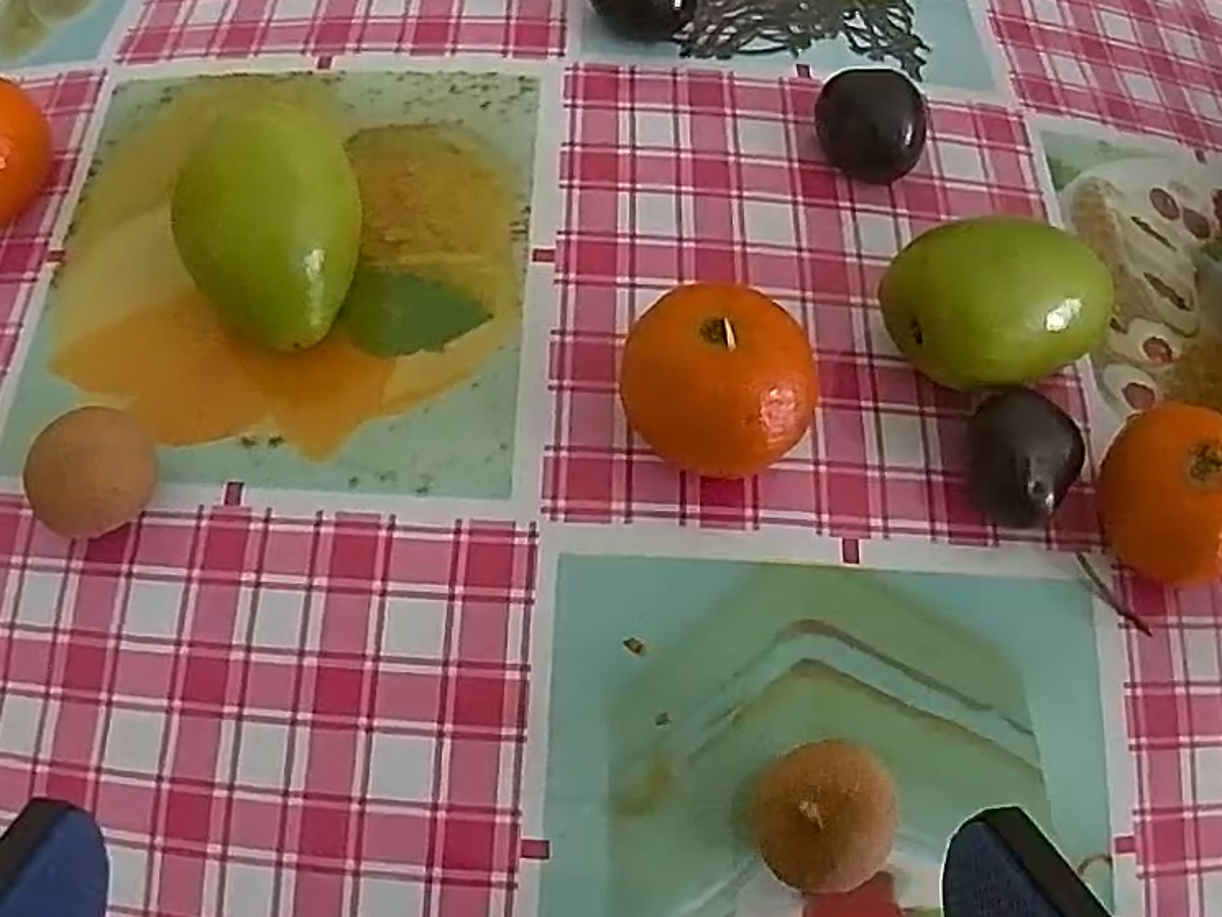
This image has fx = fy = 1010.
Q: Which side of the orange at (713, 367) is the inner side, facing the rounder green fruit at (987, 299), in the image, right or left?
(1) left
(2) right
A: 2
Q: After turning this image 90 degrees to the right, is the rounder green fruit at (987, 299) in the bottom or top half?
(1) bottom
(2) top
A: 1
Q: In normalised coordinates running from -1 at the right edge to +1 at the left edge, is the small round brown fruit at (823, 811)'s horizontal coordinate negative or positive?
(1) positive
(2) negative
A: 2
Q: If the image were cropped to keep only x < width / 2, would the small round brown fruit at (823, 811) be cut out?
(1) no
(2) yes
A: 2
